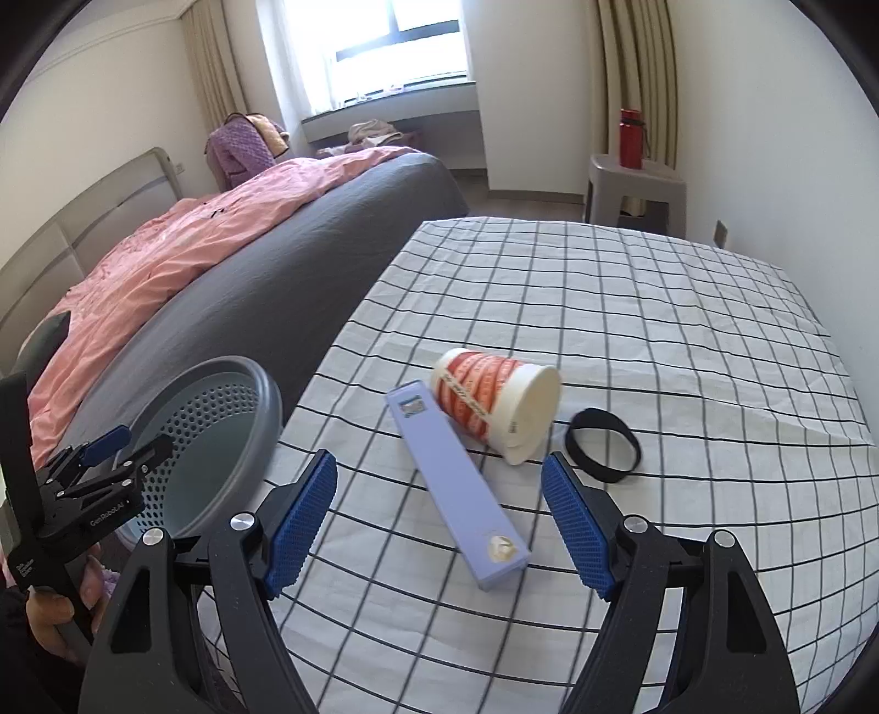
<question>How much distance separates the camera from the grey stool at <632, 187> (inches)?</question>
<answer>27.6</answer>
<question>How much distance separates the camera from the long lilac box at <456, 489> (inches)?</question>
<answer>7.3</answer>
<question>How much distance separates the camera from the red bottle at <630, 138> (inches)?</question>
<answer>26.3</answer>
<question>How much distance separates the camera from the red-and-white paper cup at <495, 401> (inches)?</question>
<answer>8.1</answer>
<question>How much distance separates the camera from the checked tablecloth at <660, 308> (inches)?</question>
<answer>12.9</answer>
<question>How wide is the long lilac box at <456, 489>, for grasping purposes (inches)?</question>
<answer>1.2</answer>
